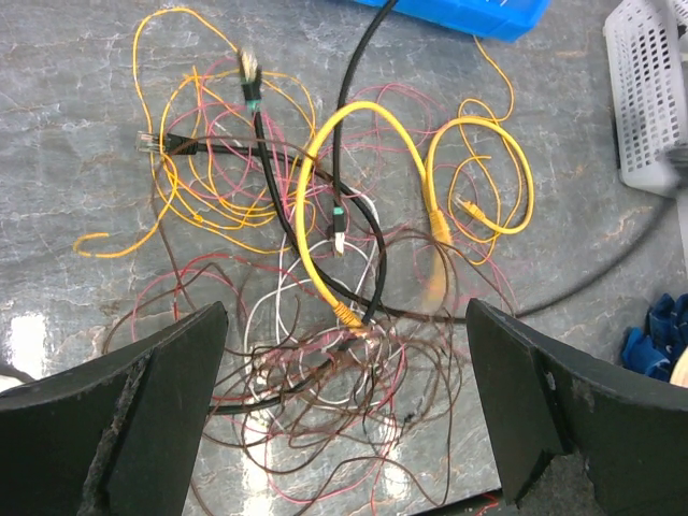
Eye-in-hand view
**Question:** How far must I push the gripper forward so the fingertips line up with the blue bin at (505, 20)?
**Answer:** Estimated 40.3 cm.

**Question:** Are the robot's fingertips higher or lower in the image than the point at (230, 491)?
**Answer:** In the image, the robot's fingertips appear higher than the point at (230, 491).

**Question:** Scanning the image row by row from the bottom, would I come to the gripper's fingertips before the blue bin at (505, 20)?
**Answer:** Yes.

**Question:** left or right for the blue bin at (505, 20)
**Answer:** For the blue bin at (505, 20), it's right.

